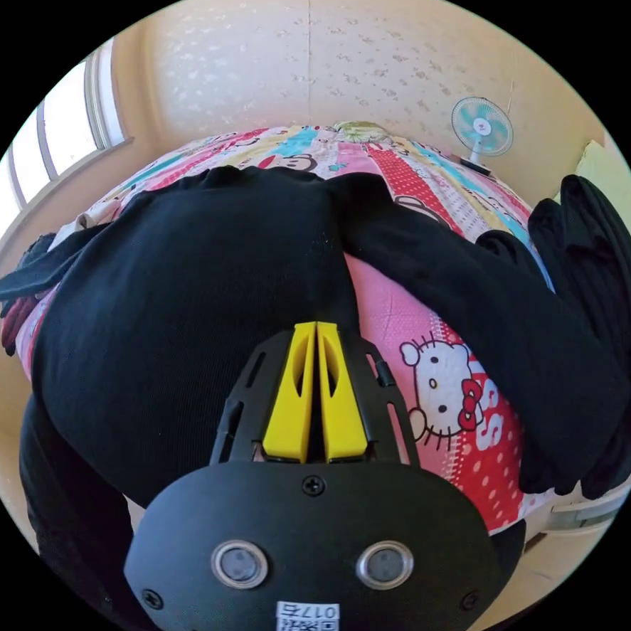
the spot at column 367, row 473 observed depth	43 millimeters
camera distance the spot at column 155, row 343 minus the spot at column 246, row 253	-53 millimeters
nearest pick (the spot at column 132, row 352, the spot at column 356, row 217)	The spot at column 132, row 352
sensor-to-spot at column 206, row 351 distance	130 millimeters
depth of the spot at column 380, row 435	59 millimeters
